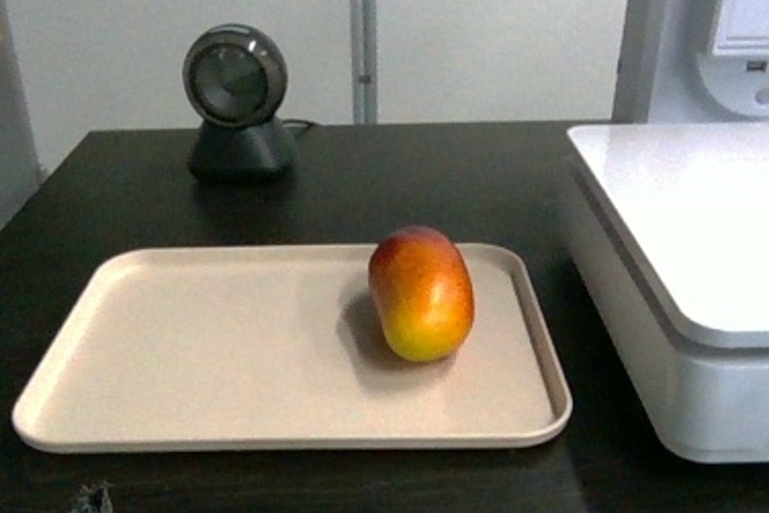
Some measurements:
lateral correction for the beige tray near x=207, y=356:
left
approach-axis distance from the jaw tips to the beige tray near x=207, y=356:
0.345 meters
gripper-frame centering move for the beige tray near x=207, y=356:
0.106 meters left, 0.207 meters down
